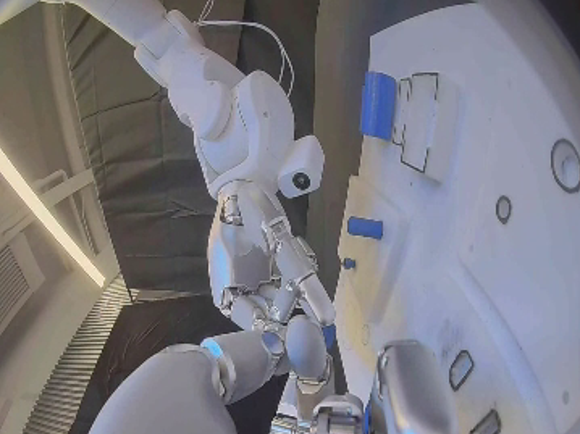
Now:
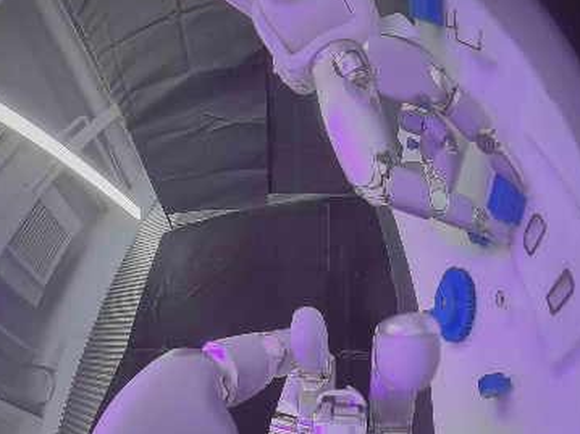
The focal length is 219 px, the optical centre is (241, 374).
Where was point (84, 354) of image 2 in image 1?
[31, 418]
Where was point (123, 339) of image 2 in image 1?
[72, 409]
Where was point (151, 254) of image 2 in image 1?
[108, 324]
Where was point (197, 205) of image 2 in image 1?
[158, 285]
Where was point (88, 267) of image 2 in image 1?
[45, 325]
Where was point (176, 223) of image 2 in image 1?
[137, 299]
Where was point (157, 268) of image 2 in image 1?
[113, 341]
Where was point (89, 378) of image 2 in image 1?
out of view
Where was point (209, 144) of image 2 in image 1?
[173, 229]
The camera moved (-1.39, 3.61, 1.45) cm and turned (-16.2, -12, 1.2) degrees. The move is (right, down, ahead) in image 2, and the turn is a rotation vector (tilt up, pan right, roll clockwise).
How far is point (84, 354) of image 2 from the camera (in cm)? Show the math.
Match in image 1: (31, 418)
Lens distortion: too large to triangulate
Depth by eye ≈ 143.2 cm
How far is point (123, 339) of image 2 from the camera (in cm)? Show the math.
Match in image 1: (72, 409)
Lens distortion: too large to triangulate
Depth by eye ≈ 127.9 cm
